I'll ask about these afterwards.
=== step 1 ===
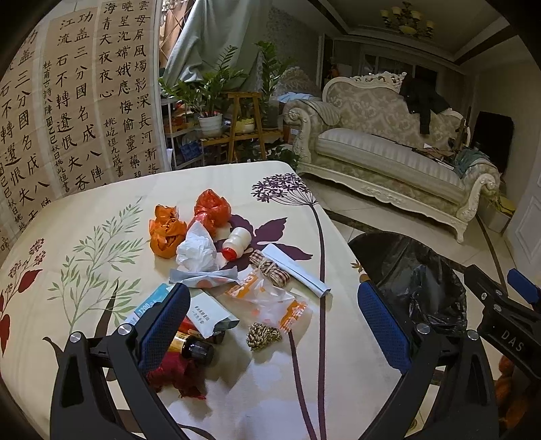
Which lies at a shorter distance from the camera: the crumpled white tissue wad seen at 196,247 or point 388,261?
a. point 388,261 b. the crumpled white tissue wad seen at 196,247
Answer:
b
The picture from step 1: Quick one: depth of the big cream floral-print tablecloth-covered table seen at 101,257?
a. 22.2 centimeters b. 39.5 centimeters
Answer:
a
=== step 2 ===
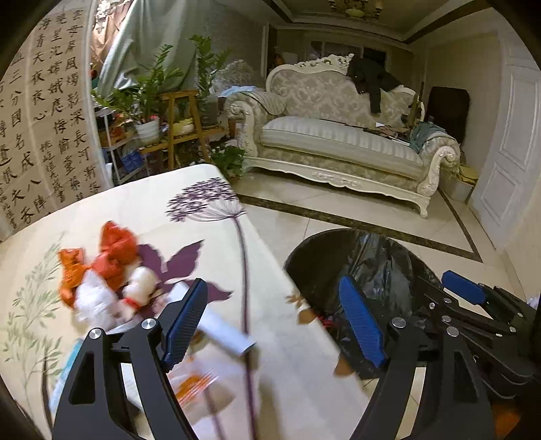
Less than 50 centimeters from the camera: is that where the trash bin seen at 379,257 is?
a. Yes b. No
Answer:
a
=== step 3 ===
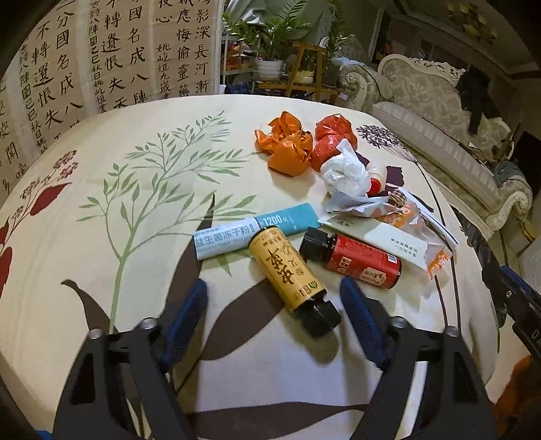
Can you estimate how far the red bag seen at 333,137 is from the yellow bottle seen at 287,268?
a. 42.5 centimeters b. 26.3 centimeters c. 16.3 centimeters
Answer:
c
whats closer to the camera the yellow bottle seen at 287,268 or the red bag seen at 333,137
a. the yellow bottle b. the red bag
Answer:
a
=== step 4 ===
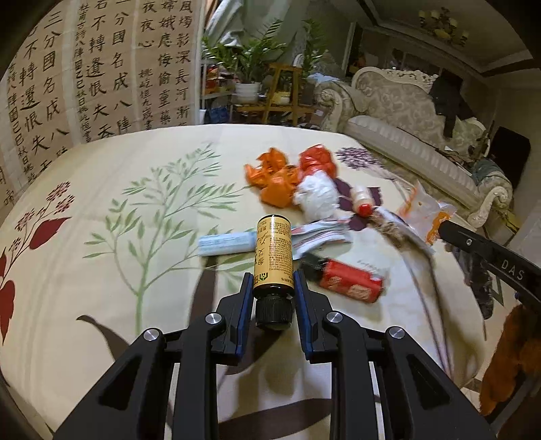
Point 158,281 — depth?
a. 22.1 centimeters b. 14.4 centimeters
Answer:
b
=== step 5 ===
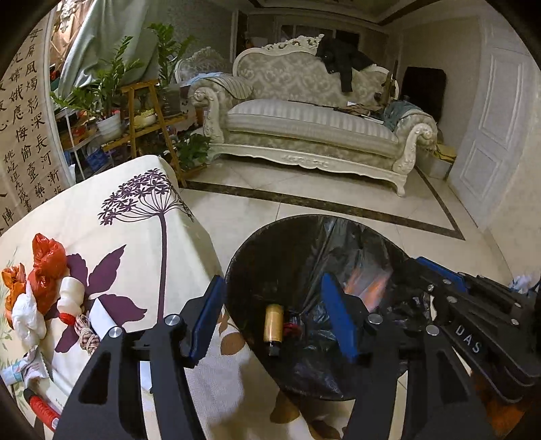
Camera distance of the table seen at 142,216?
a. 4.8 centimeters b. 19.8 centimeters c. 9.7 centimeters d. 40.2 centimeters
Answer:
b
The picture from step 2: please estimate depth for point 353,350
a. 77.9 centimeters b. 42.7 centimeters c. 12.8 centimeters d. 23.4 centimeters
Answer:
d
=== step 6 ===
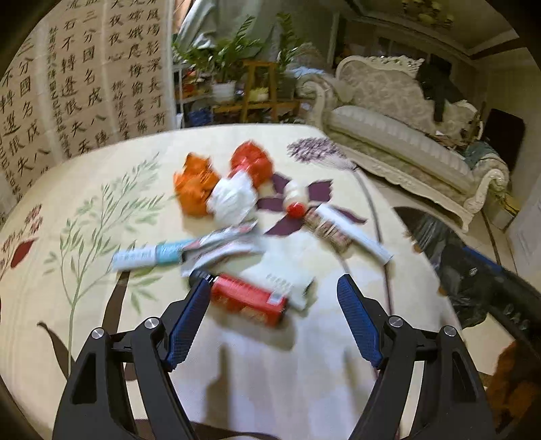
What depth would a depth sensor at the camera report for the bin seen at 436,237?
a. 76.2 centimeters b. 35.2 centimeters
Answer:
b
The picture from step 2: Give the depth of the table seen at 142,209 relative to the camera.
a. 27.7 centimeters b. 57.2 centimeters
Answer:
a
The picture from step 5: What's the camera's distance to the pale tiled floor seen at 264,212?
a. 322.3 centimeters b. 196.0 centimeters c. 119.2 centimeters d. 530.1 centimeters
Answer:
c
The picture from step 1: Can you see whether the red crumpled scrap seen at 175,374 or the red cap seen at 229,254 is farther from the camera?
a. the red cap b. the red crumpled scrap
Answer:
a
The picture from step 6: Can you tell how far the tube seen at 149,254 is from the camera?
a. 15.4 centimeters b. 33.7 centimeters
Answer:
a
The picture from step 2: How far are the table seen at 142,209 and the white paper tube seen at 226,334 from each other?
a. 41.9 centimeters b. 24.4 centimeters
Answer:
b
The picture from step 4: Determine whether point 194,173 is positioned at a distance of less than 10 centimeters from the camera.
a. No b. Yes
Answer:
a
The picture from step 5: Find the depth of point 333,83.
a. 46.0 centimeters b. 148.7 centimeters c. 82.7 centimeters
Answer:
b
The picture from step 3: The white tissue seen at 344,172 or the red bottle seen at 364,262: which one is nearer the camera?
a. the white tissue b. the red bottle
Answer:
b
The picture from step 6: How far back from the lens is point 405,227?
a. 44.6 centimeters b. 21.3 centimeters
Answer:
b
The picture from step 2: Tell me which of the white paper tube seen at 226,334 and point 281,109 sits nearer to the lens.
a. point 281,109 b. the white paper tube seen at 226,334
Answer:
b
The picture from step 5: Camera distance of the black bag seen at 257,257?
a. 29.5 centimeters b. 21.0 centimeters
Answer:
a
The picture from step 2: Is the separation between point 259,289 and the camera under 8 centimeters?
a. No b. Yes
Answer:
a
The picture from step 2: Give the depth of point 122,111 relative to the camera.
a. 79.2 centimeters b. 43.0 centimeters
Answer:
a
